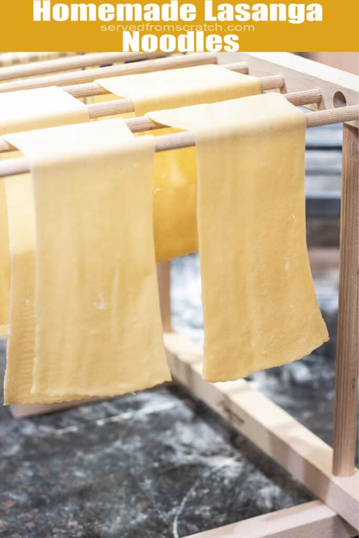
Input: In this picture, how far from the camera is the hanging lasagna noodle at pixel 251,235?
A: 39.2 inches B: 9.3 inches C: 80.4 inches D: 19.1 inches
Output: A
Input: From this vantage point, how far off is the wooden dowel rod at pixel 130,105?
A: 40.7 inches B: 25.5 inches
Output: A
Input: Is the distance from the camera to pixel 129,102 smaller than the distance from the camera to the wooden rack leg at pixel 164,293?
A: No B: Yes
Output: B
